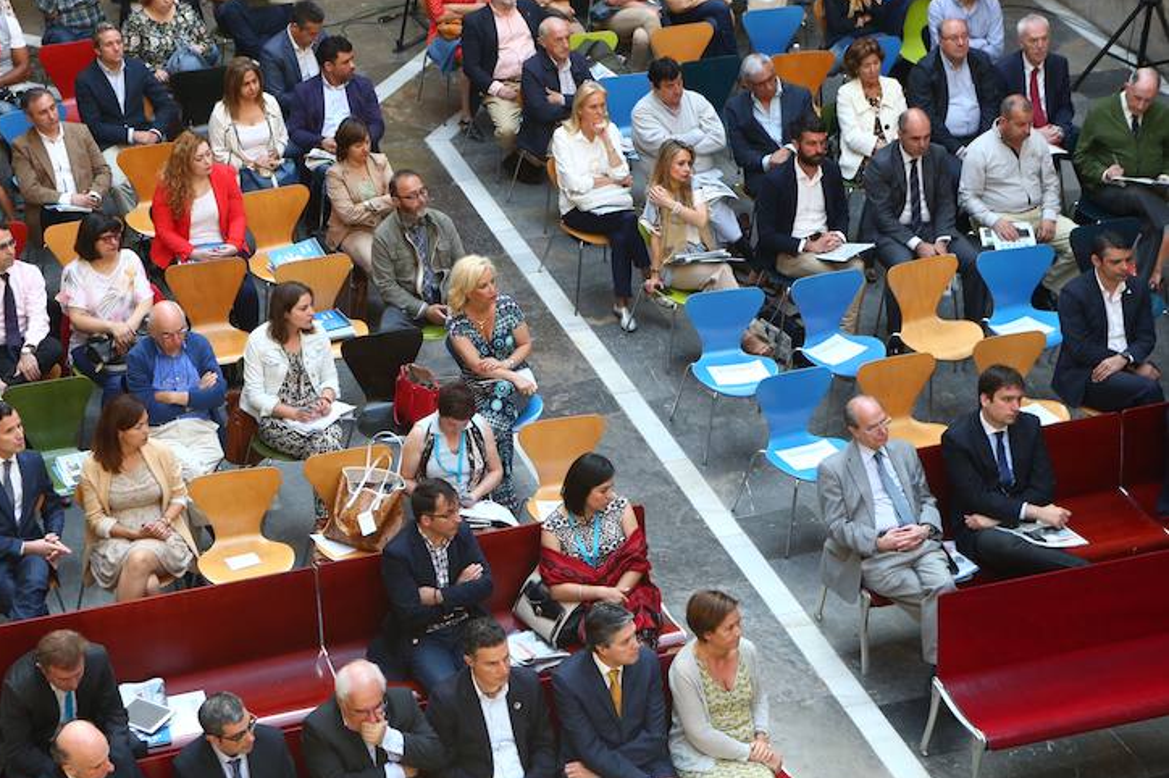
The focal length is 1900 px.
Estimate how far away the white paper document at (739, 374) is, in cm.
950.0
